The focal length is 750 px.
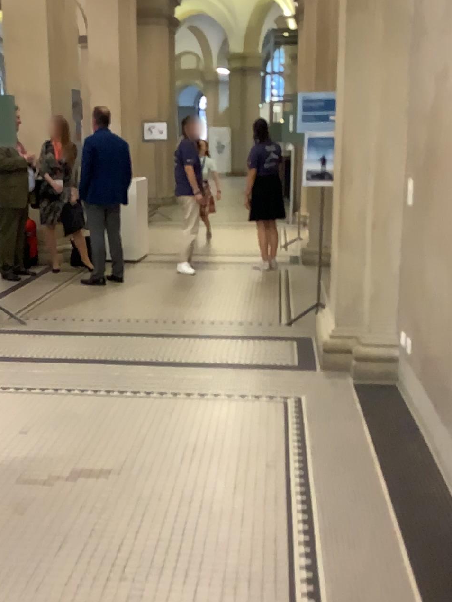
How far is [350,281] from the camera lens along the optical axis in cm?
485

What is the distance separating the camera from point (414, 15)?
3.97 metres

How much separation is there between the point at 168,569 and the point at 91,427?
138 cm

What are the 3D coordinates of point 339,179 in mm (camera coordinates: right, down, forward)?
(726, -782, 4839)

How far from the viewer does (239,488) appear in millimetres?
3200

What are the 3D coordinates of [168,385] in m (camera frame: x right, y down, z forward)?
(-0.35, 0.51, 4.55)

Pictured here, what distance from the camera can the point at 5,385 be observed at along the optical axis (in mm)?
4451

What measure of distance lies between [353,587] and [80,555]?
0.95 metres

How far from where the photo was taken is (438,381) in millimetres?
3530

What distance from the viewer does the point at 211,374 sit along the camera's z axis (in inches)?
187

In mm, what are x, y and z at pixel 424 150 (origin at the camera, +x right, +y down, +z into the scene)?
(1038, -787, 3968)

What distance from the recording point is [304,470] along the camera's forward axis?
3.39 metres

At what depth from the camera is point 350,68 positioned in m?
4.62

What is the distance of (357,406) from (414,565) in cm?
155

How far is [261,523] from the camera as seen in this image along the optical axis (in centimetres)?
291
